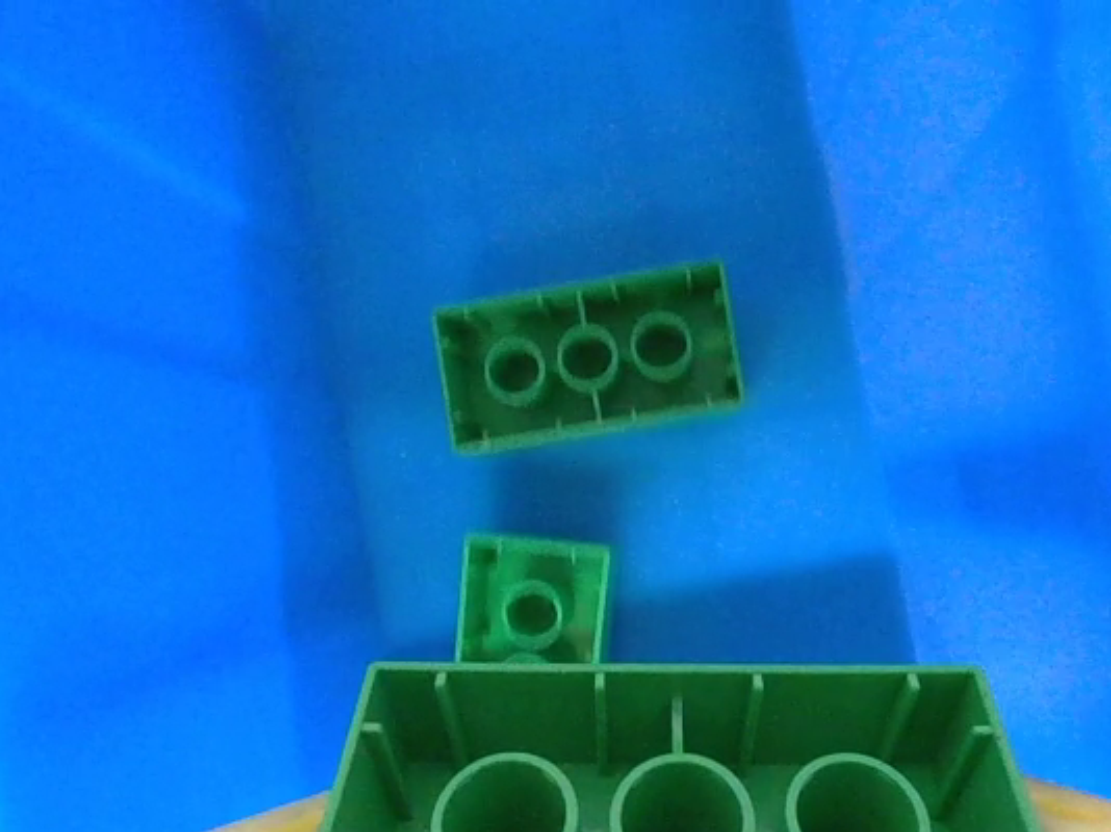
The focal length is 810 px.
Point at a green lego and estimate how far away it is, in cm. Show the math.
Pixel: (535, 593)
Opposite edges: (462, 597), (607, 602)
Span in pixels = √((607 - 462)² + (602 - 597)²) = 145 px
True span ≈ 3.1 cm
Distance = focal length × true span / span in pixels = 810 × 3.1 / 145 = 17.3 cm
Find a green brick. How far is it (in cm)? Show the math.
Pixel: (548, 365)
Opposite edges: (445, 383), (734, 334)
Span in pixels = √((734 - 445)² + (383 - 334)²) = 293 px
True span ≈ 6.4 cm
Distance = focal length × true span / span in pixels = 810 × 6.4 / 293 = 17.7 cm
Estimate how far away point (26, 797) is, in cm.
9.5
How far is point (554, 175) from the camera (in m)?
0.20
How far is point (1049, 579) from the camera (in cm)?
11.2
